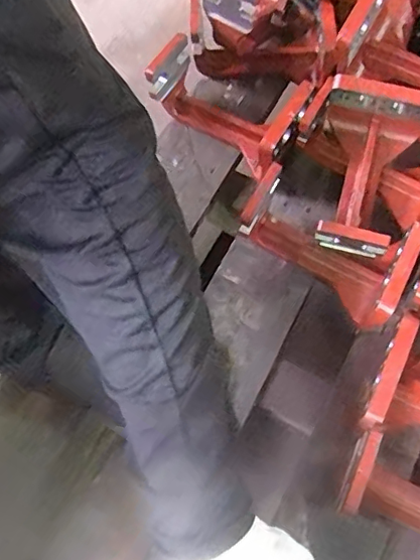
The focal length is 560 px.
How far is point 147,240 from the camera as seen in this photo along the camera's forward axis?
293 millimetres

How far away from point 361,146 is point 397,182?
2.28 inches

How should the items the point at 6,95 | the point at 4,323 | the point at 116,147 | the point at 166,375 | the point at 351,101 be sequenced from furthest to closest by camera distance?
the point at 351,101 > the point at 4,323 > the point at 166,375 > the point at 116,147 > the point at 6,95

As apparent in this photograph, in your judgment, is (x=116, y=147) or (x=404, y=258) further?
(x=404, y=258)

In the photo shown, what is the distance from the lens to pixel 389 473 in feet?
1.69

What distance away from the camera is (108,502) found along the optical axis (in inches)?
21.78

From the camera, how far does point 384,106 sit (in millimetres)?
558

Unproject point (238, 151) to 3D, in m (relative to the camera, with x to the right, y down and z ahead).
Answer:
(0.034, -0.151, 0.659)

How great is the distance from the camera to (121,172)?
0.920 ft

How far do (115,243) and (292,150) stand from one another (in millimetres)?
407

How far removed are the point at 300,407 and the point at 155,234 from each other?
34.5cm

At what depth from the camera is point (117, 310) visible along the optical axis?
0.985 feet

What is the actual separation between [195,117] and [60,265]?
1.378ft

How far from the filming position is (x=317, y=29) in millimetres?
682

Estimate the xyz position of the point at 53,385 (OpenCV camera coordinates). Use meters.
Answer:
(-0.141, 0.096, 0.537)

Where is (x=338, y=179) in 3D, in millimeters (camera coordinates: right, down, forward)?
(149, -116, 634)

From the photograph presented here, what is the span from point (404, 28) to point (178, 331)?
0.51m

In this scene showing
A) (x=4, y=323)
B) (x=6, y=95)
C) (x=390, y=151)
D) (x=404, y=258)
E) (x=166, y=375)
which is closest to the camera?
(x=6, y=95)

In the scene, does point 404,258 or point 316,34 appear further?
point 316,34

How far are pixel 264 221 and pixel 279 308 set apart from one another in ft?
0.31

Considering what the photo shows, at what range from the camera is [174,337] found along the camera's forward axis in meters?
0.31

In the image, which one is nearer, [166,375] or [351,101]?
[166,375]

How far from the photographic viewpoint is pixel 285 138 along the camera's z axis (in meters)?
0.59
